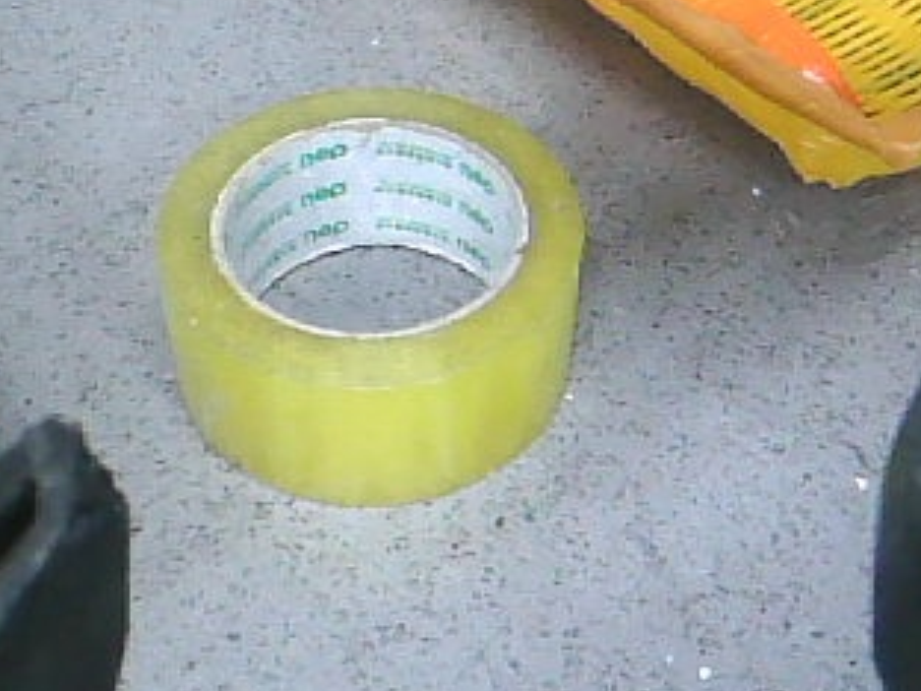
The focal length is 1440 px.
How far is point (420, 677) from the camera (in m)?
0.337
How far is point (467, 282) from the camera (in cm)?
42.9
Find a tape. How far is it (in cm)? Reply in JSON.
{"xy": [349, 417], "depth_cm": 34.5}
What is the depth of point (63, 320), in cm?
40.9
